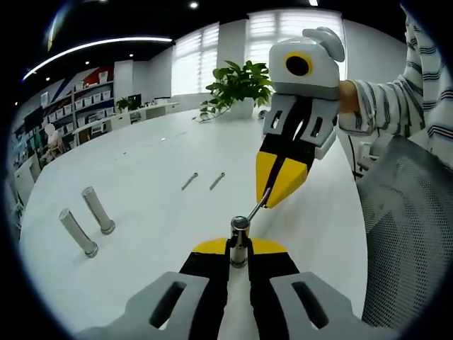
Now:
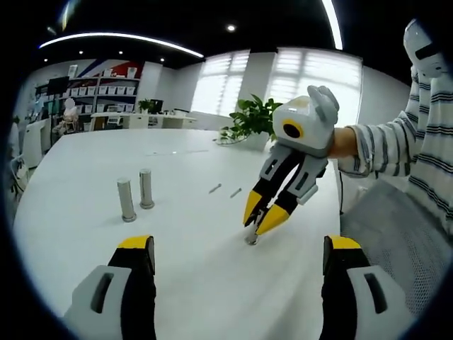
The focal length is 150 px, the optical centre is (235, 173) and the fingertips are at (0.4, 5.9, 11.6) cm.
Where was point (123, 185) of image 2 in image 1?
[65, 220]
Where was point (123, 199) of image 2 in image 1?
[74, 234]
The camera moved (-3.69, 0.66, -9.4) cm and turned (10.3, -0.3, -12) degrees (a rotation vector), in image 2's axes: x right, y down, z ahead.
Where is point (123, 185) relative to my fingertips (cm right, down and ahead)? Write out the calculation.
In image 1: (65, 220)
Lens distortion: too large to triangulate
Depth by eye ≈ 15.7 cm
Right of the camera ≈ -14.9 cm
Down from the camera ≈ 1.7 cm
Offset = (right, down, depth) − fingertips = (-14.9, 1.7, 15.7) − (0.4, 5.9, 11.6) = (-15.3, -4.2, 4.1) cm
Between the fingers? no
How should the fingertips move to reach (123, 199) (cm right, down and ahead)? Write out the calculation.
In image 1: (74, 234)
Lens distortion: too large to triangulate
Depth by eye ≈ 16.3 cm
Right of the camera ≈ -15.5 cm
Down from the camera ≈ 3.6 cm
Offset = (right, down, depth) − fingertips = (-15.5, 3.6, 16.3) − (0.4, 5.9, 11.6) = (-15.9, -2.3, 4.7) cm
Between the fingers? no
